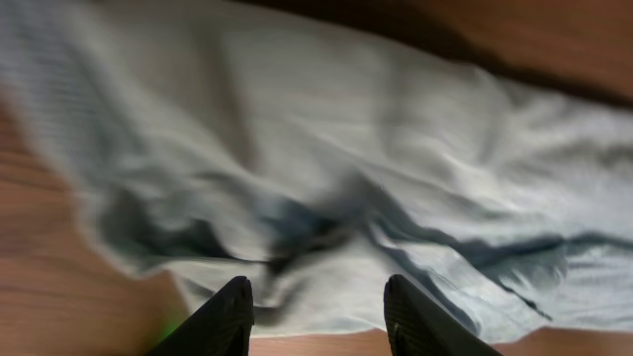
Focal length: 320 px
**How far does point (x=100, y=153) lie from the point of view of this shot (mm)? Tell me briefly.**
Around 127 mm.

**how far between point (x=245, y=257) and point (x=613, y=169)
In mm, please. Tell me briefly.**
roughly 182 mm

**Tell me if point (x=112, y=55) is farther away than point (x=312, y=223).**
no

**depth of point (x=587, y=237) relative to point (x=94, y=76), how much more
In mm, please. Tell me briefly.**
Approximately 68 mm.

